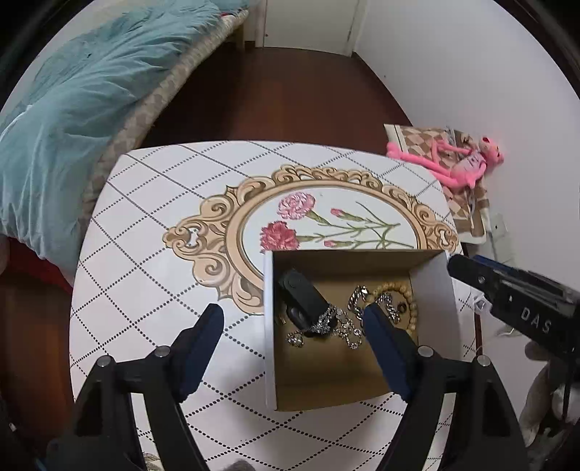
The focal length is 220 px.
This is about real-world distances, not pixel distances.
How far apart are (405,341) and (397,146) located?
0.766m

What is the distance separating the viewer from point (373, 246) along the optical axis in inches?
10.22

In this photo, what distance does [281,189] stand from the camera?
10.83 inches

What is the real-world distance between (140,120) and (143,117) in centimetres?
1.5

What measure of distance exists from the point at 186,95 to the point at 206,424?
1.520 metres

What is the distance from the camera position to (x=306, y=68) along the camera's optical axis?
1306 millimetres

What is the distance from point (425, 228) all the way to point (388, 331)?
0.837ft

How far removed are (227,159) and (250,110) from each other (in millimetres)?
940

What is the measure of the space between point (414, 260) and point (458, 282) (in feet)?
0.423

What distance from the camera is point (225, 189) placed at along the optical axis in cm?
26.6

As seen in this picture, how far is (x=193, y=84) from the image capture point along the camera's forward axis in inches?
42.78

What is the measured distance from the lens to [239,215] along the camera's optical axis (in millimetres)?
255

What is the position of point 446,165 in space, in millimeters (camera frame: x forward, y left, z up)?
(687, -615, 321)

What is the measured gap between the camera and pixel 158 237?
232 mm

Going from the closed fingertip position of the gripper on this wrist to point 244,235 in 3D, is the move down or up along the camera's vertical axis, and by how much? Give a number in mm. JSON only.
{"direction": "up", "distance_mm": 47}

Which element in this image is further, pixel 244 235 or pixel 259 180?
pixel 259 180

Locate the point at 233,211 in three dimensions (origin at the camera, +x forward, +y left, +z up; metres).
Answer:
(0.256, 0.069, 0.042)

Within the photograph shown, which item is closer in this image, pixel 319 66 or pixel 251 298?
pixel 251 298

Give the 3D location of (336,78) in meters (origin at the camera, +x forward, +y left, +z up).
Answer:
(1.290, -0.331, 1.259)

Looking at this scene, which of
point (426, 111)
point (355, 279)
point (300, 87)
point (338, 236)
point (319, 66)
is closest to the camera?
point (355, 279)

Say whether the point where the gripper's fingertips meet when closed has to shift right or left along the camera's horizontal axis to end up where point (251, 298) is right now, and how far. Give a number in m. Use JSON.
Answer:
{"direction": "left", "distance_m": 0.041}

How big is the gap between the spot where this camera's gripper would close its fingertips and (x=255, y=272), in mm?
108

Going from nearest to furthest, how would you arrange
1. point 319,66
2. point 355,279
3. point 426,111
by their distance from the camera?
1. point 355,279
2. point 426,111
3. point 319,66

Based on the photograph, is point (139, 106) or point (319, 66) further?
point (319, 66)

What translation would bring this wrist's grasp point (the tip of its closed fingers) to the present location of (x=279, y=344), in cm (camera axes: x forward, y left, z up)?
(7.4, 1.2, -6.1)

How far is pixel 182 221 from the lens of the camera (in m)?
0.243

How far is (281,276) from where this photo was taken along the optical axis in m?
0.183
